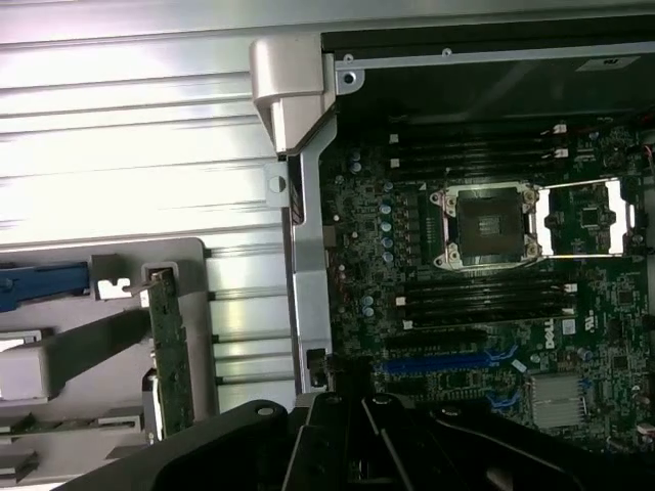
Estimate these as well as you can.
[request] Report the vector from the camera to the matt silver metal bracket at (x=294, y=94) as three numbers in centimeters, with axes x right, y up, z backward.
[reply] -1.6, 7.8, -20.1
